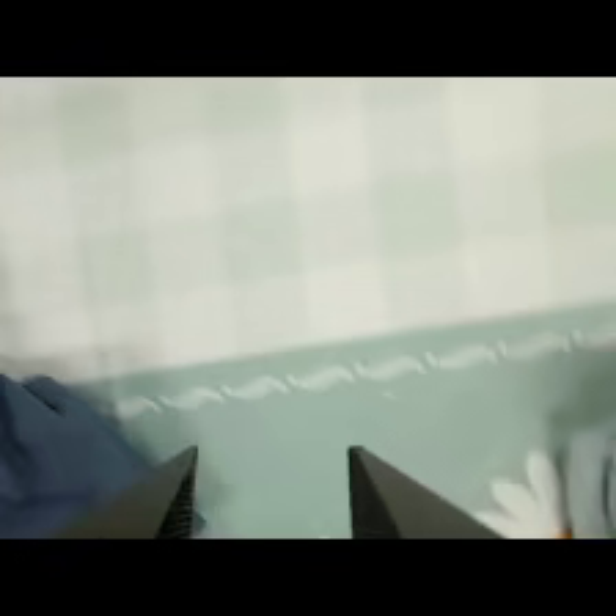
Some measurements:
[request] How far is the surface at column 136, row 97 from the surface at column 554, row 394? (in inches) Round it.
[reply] 11 inches.
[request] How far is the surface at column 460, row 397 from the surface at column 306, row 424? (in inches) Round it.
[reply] 3 inches.
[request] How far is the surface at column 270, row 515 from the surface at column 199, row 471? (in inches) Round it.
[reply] 2 inches.
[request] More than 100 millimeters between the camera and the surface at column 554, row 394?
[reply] Yes.
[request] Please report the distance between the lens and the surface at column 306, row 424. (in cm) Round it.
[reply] 35 centimeters.
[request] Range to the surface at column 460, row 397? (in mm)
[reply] 332 millimeters.
